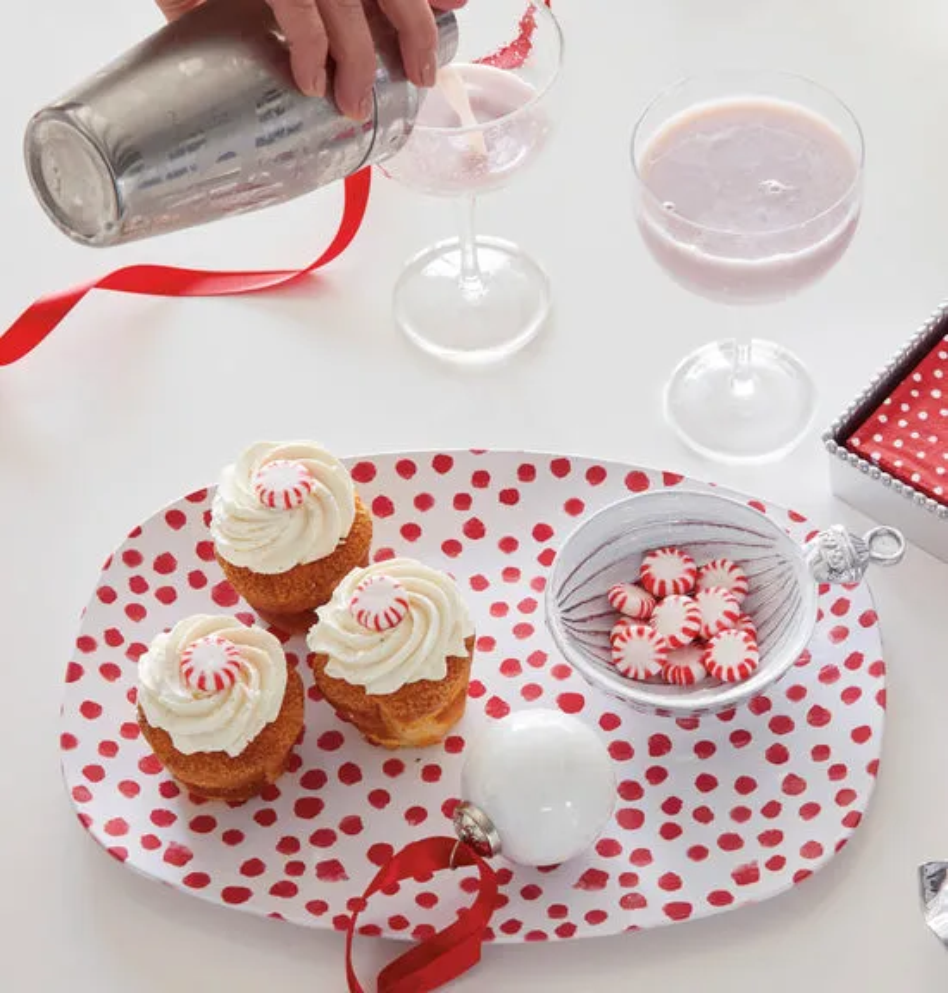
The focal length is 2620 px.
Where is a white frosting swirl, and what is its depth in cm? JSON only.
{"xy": [399, 643], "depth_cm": 103.0}
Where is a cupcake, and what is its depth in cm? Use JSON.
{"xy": [395, 652], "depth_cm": 102.8}
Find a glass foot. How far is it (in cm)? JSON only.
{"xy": [473, 302], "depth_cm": 119.7}
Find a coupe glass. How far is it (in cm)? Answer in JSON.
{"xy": [747, 238], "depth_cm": 102.0}
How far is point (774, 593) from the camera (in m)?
1.048
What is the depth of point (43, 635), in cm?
110.0
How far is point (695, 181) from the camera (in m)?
1.065
